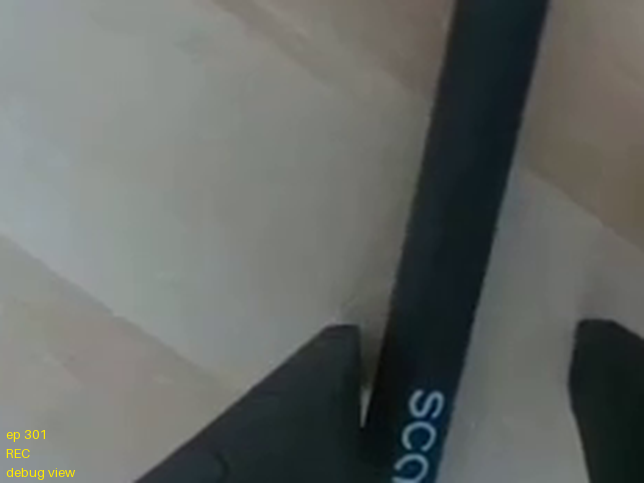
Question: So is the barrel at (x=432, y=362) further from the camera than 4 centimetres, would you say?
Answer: Yes

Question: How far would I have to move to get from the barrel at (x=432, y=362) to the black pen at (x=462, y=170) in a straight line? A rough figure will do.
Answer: ~2 centimetres

